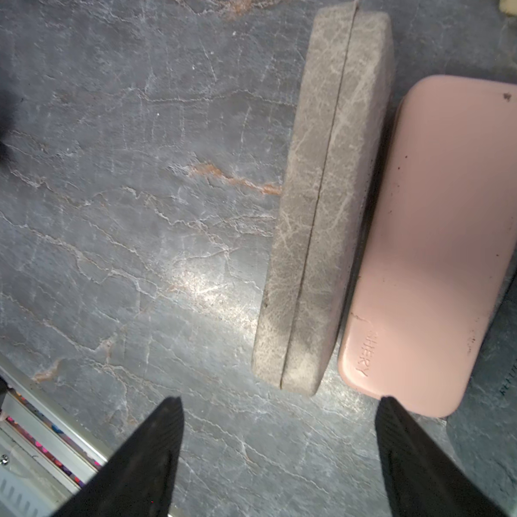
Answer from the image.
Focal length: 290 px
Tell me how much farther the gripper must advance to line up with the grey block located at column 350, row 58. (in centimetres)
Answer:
7.3 centimetres
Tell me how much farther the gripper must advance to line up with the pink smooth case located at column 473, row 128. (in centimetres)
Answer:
8.5 centimetres
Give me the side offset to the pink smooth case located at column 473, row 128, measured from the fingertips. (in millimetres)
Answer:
right 92 millimetres
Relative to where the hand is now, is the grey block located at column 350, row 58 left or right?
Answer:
right
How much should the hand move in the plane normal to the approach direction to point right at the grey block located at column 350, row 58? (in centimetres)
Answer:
right 2.9 centimetres, then up 10.0 centimetres
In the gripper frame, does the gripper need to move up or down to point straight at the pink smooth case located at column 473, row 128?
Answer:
up
